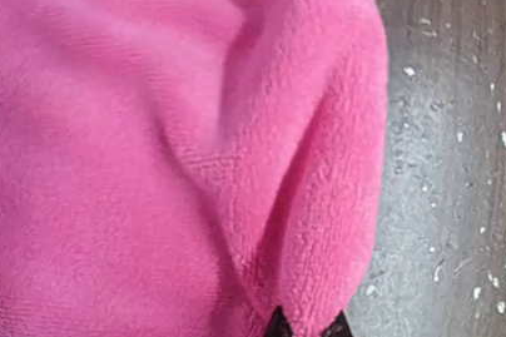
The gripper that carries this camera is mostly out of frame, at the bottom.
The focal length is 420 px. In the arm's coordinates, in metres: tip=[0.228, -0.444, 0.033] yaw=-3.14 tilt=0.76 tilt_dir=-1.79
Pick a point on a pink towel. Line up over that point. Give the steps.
Pink towel: pixel (137, 148)
Where the gripper would land: (306, 326)
Gap right in the picture: about -0.044 m
Gap up in the picture: about 0.044 m
Picture right, in the arm's axes = (cos(yaw), sin(yaw)) = (cos(-3.14), sin(-3.14)) = (-1.000, -0.002)
Picture up, in the arm's axes = (-sin(yaw), cos(yaw)) = (0.002, -1.000)
Move = gap right * picture right + gap up * picture up = -0.044 * (-1.000, -0.002) + 0.044 * (0.002, -1.000) = (0.044, -0.044) m
New position = tip + move = (0.228, -0.444) + (0.044, -0.044) = (0.272, -0.488) m
Length of the move = sqrt(0.044^2 + (-0.044)^2) = 0.062 m
Lined up before moving (within 0.02 m)? 0.062 >= 0.02, so no
